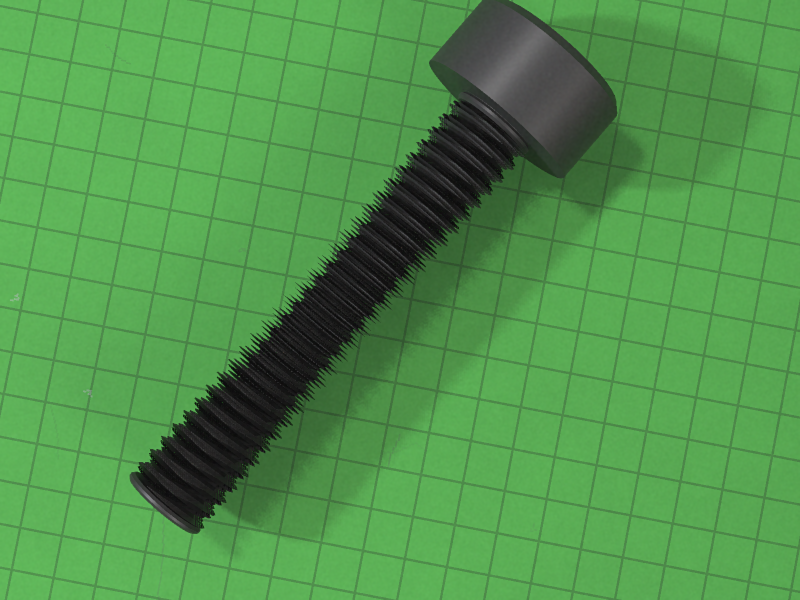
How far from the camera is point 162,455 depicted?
1.184 ft

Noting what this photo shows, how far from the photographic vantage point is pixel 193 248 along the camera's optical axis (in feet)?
1.263

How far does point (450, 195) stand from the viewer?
35.9 cm

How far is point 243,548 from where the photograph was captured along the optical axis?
382 mm

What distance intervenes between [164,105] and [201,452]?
82 mm

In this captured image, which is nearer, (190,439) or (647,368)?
(190,439)

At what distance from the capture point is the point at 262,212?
385 mm

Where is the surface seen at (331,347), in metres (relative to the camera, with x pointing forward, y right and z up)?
(0.358, -0.014, -0.010)

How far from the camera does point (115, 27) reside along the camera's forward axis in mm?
387

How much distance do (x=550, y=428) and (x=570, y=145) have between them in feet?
0.218

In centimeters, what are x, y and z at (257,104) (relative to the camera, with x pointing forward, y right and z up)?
(38.6, -3.2, 4.4)

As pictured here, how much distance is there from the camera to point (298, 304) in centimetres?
36.3

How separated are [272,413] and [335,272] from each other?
0.032 metres

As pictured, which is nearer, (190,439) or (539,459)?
(190,439)

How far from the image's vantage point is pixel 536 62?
348 millimetres

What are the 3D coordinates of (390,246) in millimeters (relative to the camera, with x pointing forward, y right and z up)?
(358, -2, 11)

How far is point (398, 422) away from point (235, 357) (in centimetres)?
3.9

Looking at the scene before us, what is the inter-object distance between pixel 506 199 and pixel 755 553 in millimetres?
96

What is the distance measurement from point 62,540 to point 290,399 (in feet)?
0.212

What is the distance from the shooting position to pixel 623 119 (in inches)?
15.18
